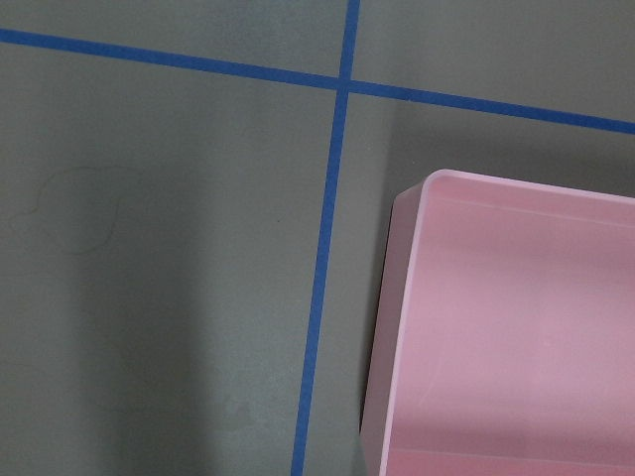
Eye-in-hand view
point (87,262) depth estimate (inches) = 14.5
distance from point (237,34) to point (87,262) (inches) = 8.6
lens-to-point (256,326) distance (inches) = 15.2
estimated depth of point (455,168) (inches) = 15.5
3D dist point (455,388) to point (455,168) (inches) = 7.6
